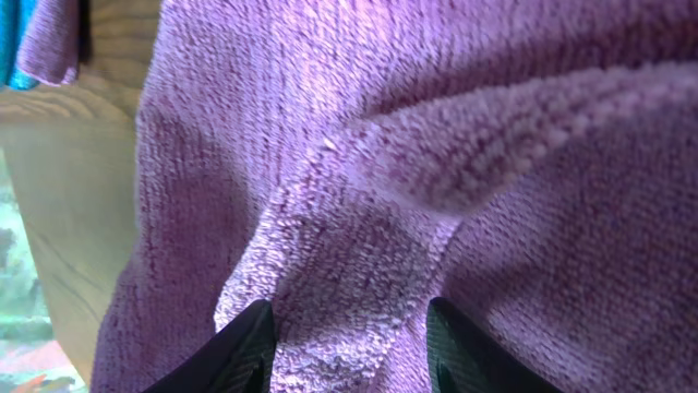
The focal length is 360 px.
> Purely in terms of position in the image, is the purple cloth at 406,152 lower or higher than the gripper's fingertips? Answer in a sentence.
In the image, the purple cloth at 406,152 appears higher than the gripper's fingertips.
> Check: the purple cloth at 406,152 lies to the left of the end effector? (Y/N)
N
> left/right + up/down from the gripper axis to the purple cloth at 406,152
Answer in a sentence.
Move the gripper 1.4 cm to the right and 4.5 cm up.
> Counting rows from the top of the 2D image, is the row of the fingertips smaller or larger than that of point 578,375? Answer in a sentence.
The row number is smaller for the fingertips.
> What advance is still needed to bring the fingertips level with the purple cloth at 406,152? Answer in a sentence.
Depth-wise, along the approach, the purple cloth at 406,152 lies in front of the fingers by 0.9 cm.
